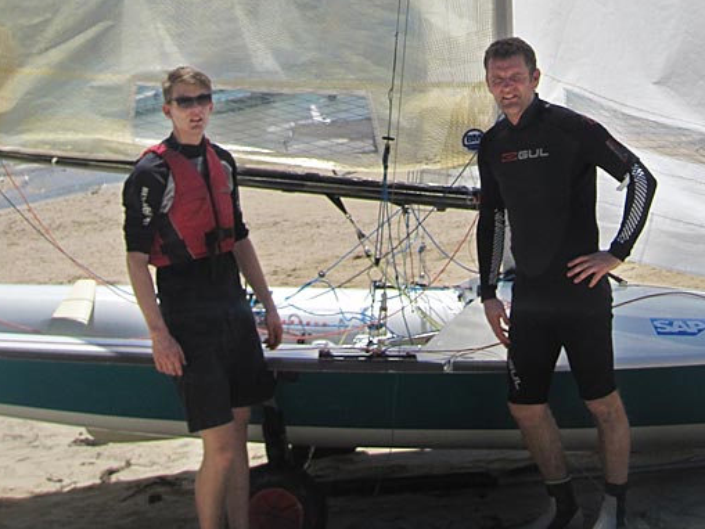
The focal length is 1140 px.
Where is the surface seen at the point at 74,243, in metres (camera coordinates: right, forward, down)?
(-2.57, 10.69, -0.20)

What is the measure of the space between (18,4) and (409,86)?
161cm

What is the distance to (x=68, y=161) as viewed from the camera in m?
4.62

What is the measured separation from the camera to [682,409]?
387cm

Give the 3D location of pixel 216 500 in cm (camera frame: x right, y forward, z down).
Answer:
(-40, 342, 70)

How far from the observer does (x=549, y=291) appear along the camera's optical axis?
3416mm

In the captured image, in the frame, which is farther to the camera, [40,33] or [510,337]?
[40,33]

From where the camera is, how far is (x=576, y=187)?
3.42 metres

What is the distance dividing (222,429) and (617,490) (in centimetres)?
123

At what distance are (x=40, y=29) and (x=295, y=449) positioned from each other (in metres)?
1.96

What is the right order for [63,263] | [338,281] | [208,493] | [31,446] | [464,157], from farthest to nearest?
[63,263] → [338,281] → [31,446] → [464,157] → [208,493]

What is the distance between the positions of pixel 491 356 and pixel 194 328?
1.07 m

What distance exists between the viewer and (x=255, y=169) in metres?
4.44

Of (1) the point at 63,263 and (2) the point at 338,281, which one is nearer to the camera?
(2) the point at 338,281

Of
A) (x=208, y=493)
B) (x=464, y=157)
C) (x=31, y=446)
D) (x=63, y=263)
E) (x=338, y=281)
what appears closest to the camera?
(x=208, y=493)

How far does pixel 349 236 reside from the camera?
9423 millimetres

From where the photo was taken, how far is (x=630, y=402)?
3.86 m

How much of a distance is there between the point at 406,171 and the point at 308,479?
1255 mm

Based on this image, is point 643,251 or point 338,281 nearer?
point 643,251

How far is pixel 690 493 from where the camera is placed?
156 inches

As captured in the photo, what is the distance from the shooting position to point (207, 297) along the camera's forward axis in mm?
3372

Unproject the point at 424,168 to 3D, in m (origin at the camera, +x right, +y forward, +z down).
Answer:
(0.28, 4.35, -0.37)

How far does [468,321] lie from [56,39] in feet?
6.64
